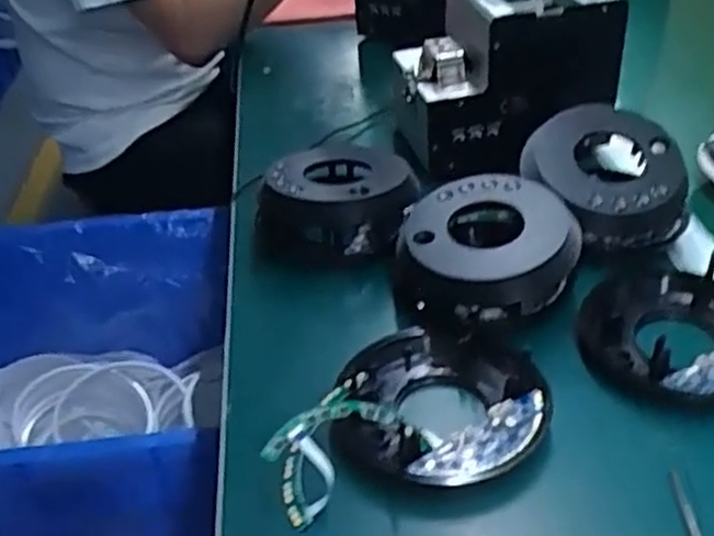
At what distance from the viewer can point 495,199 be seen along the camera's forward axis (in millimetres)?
576

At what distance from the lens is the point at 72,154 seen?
44.14 inches

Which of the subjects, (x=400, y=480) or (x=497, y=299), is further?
(x=497, y=299)

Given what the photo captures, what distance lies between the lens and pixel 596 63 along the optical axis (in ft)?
2.247

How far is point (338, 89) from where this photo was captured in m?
0.878

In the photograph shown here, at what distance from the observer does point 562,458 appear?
0.480 metres

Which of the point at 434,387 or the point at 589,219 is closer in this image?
the point at 434,387

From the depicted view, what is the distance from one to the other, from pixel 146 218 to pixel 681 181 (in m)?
0.654

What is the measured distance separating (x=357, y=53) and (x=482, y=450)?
697 mm

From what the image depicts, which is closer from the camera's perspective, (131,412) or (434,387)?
(434,387)

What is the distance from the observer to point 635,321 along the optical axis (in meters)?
0.551

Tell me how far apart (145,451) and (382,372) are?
0.972 feet

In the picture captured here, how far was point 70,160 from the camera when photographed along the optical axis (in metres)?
1.138

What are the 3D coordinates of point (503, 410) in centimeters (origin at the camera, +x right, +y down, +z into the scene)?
(8.7, 8.4, 45.7)

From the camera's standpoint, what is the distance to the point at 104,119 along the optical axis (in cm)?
111.4

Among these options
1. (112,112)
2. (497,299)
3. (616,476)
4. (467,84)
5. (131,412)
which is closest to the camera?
(616,476)

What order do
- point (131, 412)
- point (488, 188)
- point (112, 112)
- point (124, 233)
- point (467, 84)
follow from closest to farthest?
point (488, 188)
point (467, 84)
point (131, 412)
point (124, 233)
point (112, 112)

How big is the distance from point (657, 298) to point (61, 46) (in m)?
0.810

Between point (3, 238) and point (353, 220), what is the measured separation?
1.890 feet

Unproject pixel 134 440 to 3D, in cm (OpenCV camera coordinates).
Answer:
(-19.9, 15.5, 70.0)

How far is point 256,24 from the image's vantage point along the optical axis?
1.010 meters

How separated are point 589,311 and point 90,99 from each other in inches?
31.35

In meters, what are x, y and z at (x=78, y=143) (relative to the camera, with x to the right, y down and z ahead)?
(-0.383, -0.171, 1.096)
